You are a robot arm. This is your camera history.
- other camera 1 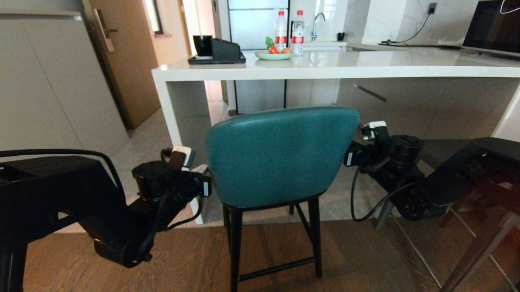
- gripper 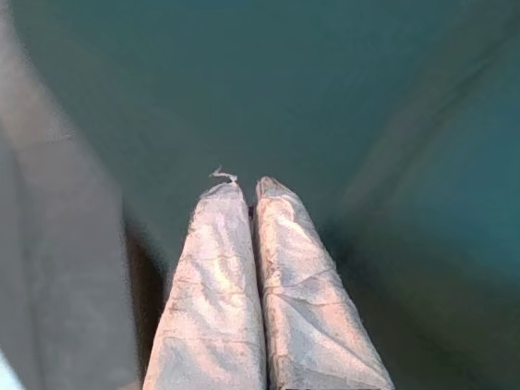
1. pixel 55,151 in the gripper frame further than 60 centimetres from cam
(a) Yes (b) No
(a) Yes
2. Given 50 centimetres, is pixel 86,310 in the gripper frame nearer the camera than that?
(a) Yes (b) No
(b) No
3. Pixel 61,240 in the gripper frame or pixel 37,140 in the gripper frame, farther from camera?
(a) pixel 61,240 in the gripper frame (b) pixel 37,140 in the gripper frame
(b) pixel 37,140 in the gripper frame
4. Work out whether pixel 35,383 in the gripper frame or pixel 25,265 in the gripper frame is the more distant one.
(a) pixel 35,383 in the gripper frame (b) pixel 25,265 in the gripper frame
(b) pixel 25,265 in the gripper frame
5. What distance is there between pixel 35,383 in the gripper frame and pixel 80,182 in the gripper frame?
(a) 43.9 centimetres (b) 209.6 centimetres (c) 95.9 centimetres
(a) 43.9 centimetres
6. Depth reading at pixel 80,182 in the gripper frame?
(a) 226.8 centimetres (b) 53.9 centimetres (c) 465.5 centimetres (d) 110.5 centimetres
(d) 110.5 centimetres
